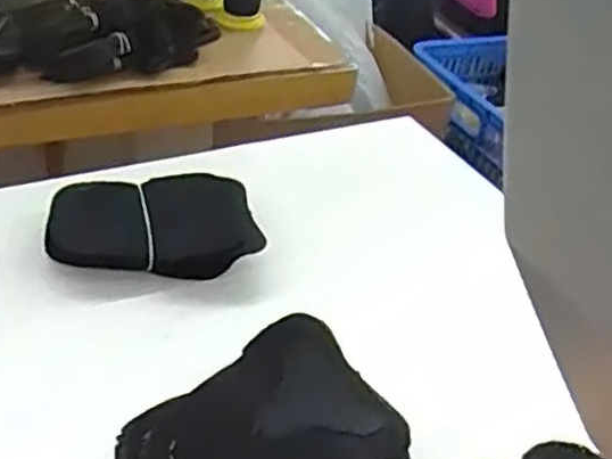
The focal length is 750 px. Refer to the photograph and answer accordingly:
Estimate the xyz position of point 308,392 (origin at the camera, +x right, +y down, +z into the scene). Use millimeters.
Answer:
(1, 90, 421)

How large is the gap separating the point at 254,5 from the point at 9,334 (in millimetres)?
537

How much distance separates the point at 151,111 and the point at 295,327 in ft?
1.319

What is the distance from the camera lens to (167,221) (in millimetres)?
564

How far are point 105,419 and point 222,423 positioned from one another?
120 mm

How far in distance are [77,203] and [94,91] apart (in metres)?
0.208

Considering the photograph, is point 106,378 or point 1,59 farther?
point 1,59

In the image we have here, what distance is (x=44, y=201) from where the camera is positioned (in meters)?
0.573

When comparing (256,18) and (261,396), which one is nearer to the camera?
(261,396)

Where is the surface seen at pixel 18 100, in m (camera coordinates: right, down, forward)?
(-0.272, -0.121, 0.698)

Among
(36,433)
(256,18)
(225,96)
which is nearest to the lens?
(36,433)

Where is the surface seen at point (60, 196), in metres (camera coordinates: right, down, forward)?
(-0.184, -0.025, 0.559)

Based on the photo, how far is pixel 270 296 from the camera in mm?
558

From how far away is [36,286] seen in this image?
52.8 centimetres

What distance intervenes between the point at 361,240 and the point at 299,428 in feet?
1.012

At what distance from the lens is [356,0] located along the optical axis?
1.304 metres

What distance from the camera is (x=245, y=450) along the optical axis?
0.405 meters

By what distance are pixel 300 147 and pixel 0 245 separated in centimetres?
29.5

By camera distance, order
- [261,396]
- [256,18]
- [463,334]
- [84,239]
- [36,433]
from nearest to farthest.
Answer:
[261,396], [36,433], [84,239], [463,334], [256,18]

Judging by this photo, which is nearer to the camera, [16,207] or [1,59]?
[16,207]

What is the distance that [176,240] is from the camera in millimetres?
550

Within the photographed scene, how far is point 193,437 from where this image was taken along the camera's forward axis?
407 millimetres

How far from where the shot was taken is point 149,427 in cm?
43.0
